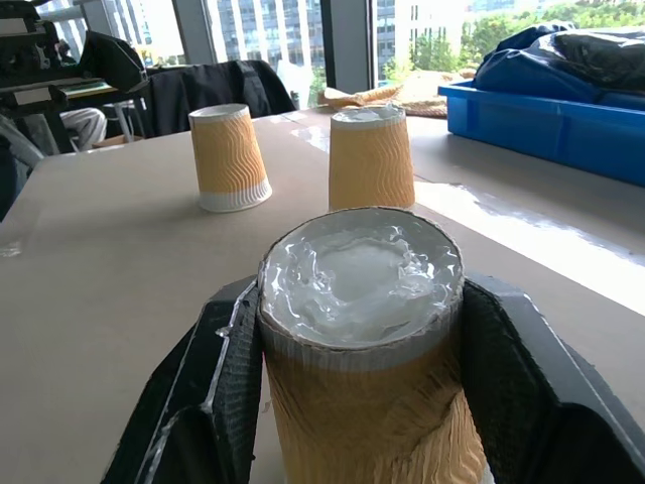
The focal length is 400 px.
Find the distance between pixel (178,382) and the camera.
Close to 6.2 centimeters.
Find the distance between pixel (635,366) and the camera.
Close to 16.6 centimeters.
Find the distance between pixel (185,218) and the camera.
Close to 36.9 centimeters.
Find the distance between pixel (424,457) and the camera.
Close to 8.6 centimeters.
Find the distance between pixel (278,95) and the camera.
Close to 99.5 centimeters.
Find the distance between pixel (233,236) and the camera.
Close to 32.3 centimeters.
